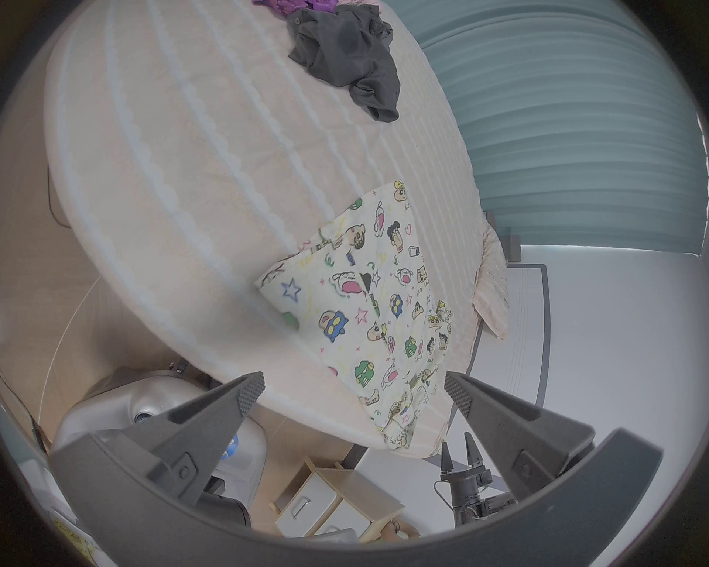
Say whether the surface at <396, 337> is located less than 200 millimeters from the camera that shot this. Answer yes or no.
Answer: No.
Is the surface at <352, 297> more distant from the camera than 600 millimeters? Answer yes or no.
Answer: No.
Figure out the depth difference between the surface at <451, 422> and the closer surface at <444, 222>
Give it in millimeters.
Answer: 209 millimeters.
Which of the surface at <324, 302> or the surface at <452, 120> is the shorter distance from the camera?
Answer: The surface at <324, 302>.
